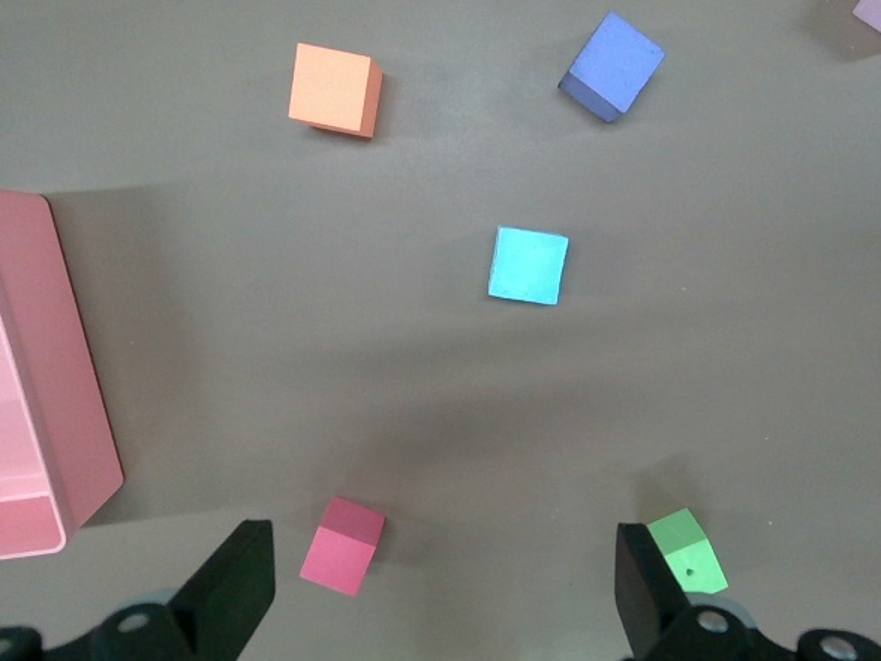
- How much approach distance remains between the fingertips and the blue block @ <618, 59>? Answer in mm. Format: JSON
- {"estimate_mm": 329}
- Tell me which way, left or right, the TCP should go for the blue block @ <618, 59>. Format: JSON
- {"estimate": "right"}
